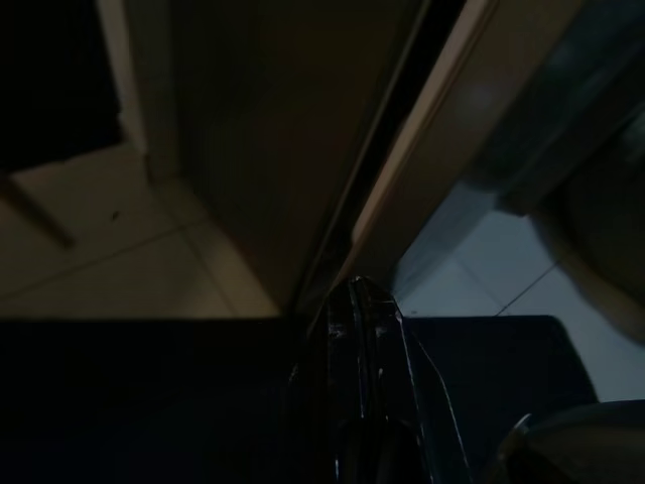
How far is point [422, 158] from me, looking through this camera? Approx. 42.1 centimetres
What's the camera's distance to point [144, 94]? Approx. 82.4 centimetres
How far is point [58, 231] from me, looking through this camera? Approx. 84.0 centimetres
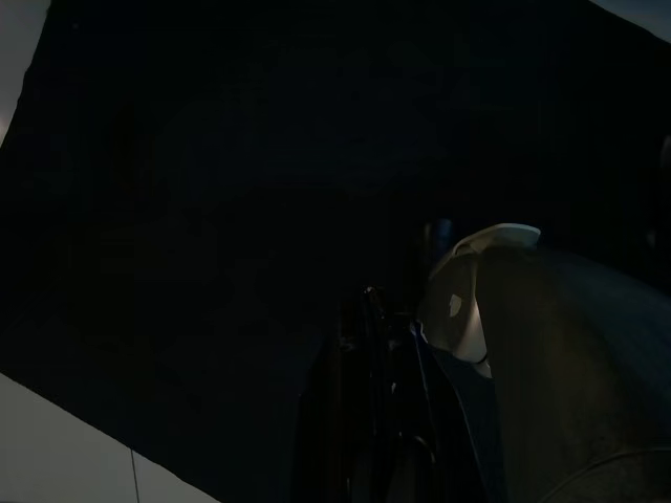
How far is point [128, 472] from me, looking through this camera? Approx. 73.6 centimetres
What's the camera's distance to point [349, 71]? Approx. 62.2 centimetres
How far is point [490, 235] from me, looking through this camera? Approx. 42.6 centimetres
